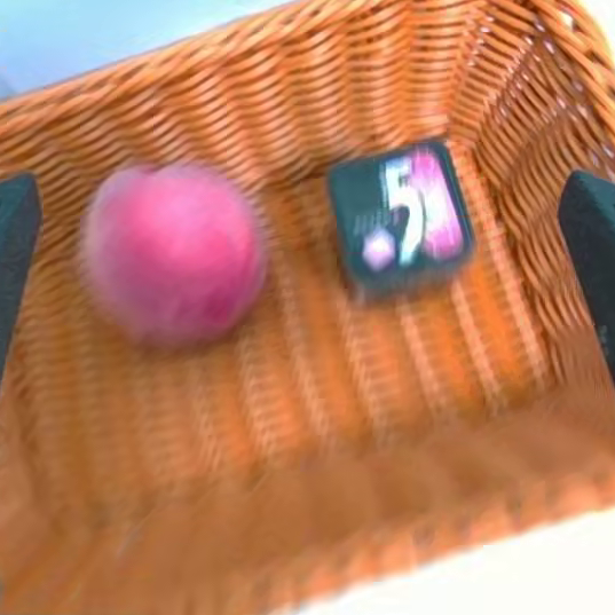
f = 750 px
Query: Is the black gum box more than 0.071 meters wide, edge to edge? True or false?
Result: False
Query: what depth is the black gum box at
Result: 0.246 meters or so.
